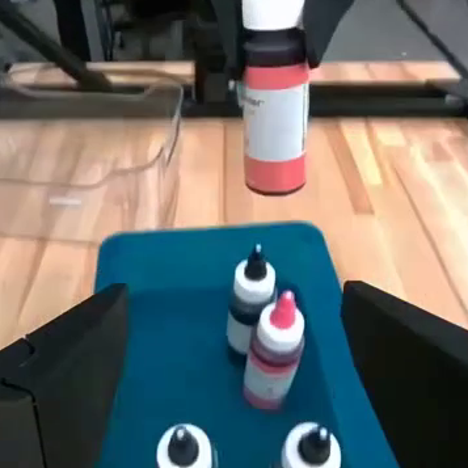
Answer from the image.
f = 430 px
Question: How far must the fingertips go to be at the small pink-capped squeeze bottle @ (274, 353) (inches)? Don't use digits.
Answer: Six inches

